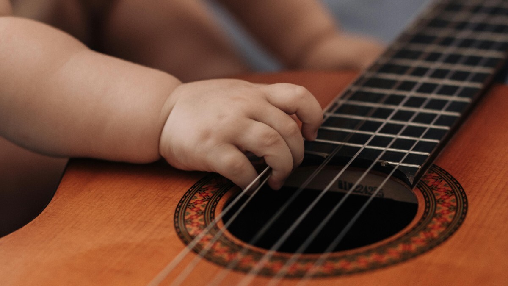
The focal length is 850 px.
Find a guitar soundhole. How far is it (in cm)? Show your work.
Pixel: (358, 235)
Edge pixels: (223, 220), (416, 204)
Apparent size = sqrt((416 - 223)^2 + (220 - 204)^2) = 194 px
True size ≈ 8.3 cm
Depth = focal length * true size / apparent size = 850 * 8.3 / 194 = 36.4 cm
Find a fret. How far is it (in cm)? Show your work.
Pixel: (384, 120)
Edge pixels: (325, 114), (449, 128)
Apparent size = sqrt((449 - 325)^2 + (128 - 114)^2) = 125 px
True size ≈ 6.0 cm
Depth = focal length * true size / apparent size = 850 * 6.0 / 125 = 40.8 cm
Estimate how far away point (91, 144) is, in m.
0.39
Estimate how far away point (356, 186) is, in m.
0.38
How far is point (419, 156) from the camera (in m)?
0.37
